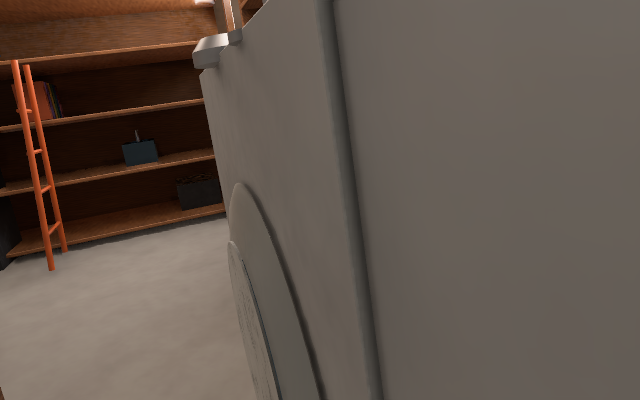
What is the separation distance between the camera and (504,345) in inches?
6.37

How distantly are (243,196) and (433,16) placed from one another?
44.6cm

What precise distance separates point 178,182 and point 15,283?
152.6cm

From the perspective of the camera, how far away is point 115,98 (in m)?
4.18

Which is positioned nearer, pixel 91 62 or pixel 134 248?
pixel 134 248

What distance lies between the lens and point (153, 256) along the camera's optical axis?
9.953 ft

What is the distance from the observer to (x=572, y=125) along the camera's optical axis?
0.12 meters

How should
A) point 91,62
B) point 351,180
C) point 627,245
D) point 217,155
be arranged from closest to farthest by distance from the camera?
point 627,245
point 351,180
point 217,155
point 91,62

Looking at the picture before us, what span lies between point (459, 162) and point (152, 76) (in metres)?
4.53

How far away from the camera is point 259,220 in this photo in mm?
514

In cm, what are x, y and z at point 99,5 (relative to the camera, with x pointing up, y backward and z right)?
(156.1, -366.9, -177.0)

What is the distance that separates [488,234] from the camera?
0.516 feet

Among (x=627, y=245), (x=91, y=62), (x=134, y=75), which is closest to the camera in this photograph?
(x=627, y=245)

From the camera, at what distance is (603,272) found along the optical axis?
11.6 centimetres

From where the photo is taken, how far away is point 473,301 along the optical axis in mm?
175

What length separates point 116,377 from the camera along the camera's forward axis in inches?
64.92

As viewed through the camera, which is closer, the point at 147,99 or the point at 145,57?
the point at 145,57

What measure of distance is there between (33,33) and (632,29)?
4.75 meters

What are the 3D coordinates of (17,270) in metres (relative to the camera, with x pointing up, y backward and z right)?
(-0.490, -3.177, -2.102)

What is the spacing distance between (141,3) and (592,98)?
169.94 inches

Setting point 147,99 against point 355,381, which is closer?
point 355,381

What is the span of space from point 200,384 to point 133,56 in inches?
115.61

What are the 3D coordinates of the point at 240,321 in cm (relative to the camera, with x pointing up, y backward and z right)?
(-20.7, -77.9, -13.5)
